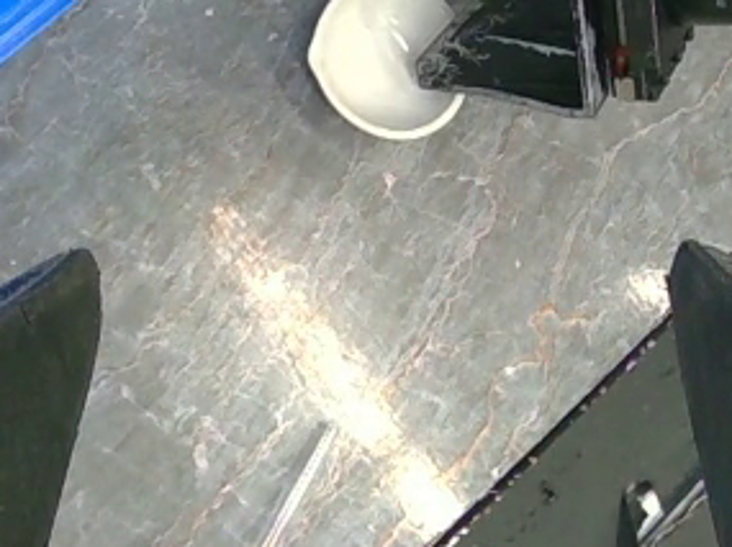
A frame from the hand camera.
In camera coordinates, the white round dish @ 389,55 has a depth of 39.0 cm.
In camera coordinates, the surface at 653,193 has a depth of 45.2 cm.
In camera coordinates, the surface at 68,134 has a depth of 35.8 cm.
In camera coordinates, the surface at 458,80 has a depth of 37.6 cm.
